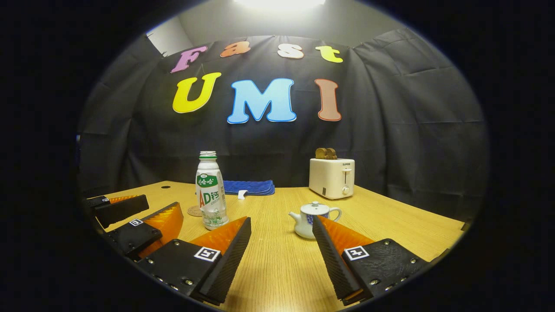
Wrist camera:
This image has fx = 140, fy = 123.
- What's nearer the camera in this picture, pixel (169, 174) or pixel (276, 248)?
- pixel (276, 248)
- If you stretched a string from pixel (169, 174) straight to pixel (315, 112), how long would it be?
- 95.8 centimetres
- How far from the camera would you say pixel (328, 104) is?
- 70.7 centimetres
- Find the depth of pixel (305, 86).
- 69.1 centimetres
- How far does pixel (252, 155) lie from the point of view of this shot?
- 68.7 centimetres
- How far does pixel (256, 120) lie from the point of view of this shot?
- 66.7 centimetres
